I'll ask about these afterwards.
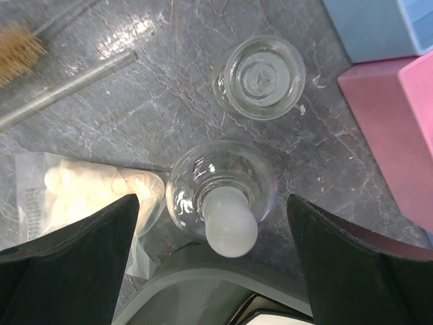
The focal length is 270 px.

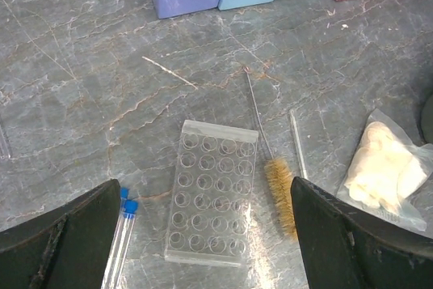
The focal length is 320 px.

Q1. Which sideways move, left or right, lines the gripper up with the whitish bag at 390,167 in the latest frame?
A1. right

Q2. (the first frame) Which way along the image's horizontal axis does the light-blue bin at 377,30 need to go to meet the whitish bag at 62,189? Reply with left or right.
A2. left

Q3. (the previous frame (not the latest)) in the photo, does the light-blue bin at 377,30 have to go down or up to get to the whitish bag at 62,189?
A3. down

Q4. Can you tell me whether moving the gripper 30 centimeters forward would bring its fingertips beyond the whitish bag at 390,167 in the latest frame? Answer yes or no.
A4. yes

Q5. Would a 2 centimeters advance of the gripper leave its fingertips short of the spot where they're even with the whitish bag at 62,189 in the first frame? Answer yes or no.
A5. yes

